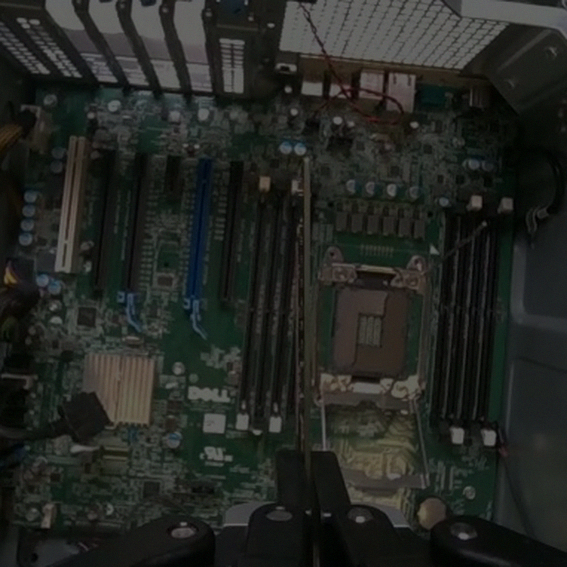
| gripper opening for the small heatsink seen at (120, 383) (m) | 0.042 |
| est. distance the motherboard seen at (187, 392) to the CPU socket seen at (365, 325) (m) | 0.123 |
